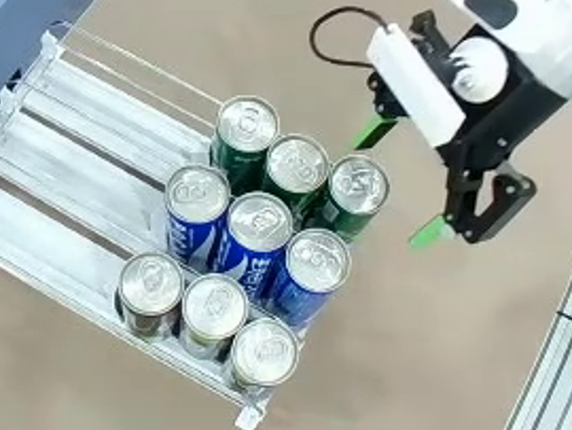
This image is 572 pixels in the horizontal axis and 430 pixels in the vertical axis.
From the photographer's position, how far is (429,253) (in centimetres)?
75.5

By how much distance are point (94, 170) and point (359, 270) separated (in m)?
0.275

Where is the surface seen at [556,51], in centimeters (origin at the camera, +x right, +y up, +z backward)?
(16.1, 9.7, -42.9)

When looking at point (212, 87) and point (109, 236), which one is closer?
point (109, 236)

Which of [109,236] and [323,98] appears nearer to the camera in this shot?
[109,236]

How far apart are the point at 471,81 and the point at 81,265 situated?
1.353 feet

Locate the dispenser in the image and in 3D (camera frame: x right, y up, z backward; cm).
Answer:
(64, 147), at (-21.7, 6.9, -73.0)

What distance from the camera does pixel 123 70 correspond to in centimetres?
76.7

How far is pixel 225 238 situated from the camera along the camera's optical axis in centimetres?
58.4

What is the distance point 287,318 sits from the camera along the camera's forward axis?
0.645 metres

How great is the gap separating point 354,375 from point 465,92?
13.52 inches

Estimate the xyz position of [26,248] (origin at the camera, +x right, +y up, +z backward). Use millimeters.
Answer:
(-244, -30, -690)

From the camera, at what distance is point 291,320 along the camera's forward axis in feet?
2.103

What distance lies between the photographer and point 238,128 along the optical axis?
550mm

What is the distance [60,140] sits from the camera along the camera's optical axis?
0.732 meters

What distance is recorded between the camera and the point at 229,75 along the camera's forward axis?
2.579ft

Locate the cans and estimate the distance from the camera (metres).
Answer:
(253,231), 0.546 metres

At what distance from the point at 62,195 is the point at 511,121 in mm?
437

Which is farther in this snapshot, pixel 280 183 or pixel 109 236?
pixel 109 236
